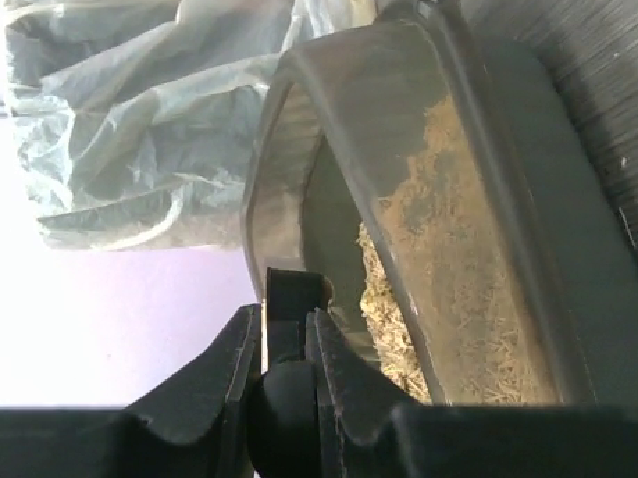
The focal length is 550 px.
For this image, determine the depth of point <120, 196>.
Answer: 41.6cm
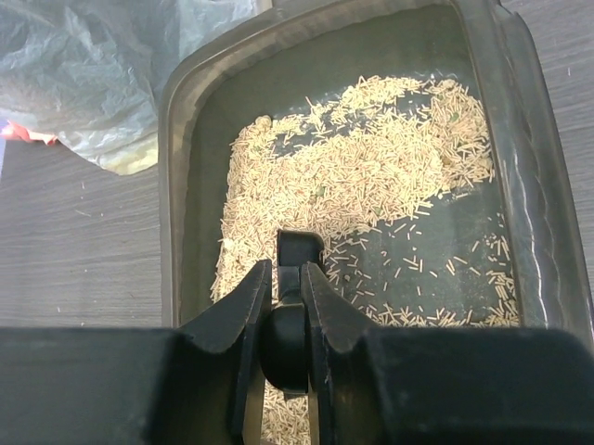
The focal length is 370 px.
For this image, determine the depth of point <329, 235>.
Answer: 28.9cm
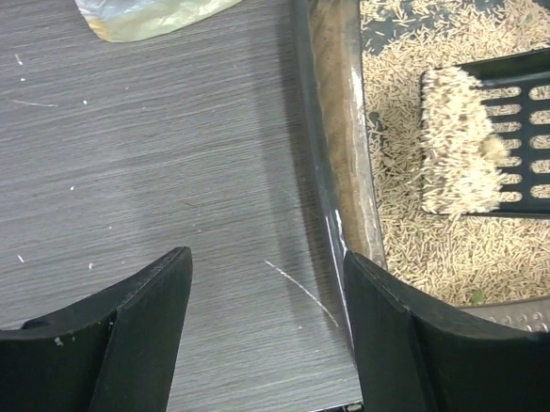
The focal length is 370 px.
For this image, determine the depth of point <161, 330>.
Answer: 10.8cm
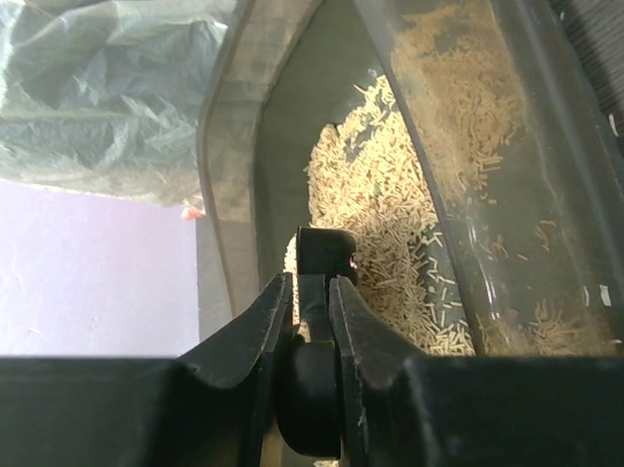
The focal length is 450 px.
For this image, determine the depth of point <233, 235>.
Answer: 32.7cm
